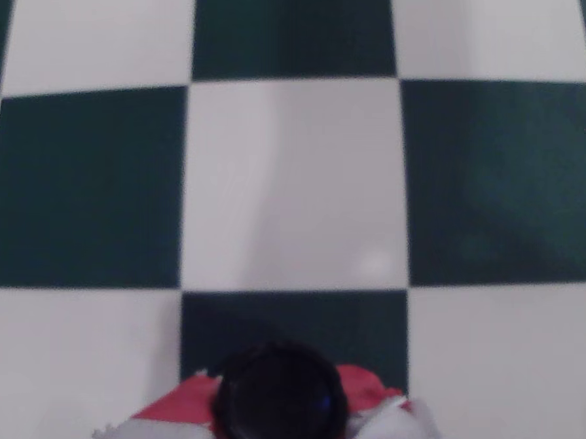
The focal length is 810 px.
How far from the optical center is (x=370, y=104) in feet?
0.46

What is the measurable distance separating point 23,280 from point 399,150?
0.07 m

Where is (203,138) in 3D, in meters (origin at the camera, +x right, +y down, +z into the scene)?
(-0.016, -0.014, 0.141)

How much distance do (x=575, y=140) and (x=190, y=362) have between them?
0.08m

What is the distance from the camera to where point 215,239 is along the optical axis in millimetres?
135

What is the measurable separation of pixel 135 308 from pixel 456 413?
55mm

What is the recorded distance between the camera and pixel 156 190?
13.8 cm

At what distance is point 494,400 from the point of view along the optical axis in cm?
12.4

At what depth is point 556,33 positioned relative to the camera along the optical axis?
0.14 metres

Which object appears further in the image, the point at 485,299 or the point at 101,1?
the point at 101,1

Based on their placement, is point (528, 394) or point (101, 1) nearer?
point (528, 394)

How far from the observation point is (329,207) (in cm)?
13.5

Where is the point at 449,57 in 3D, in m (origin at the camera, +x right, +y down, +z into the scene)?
(0.029, -0.029, 0.142)

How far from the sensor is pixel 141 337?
131mm

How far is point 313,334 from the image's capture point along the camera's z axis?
129mm

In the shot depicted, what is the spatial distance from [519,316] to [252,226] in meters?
0.05

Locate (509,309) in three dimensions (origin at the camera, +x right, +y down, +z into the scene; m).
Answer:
(0.036, 0.015, 0.129)

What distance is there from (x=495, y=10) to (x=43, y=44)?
0.286 feet

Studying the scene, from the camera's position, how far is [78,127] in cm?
14.3
